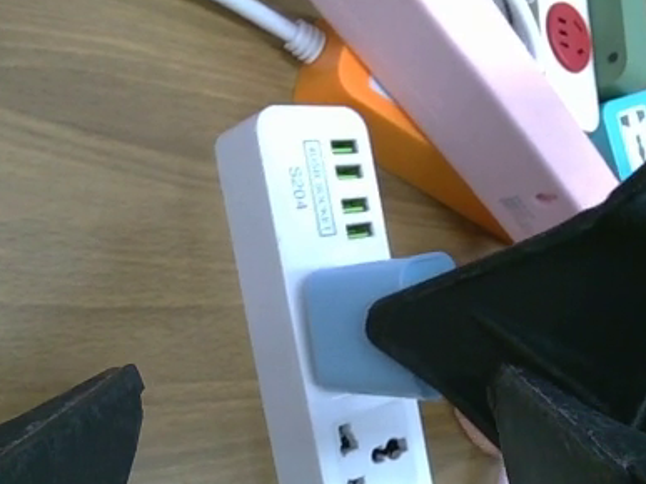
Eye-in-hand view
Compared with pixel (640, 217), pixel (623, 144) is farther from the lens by 9.2 inches.
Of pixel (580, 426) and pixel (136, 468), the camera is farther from pixel (136, 468).
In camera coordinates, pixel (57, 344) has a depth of 8.0 inches.
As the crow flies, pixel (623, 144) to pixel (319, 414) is 9.7 inches.
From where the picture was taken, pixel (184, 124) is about 9.5 inches away.
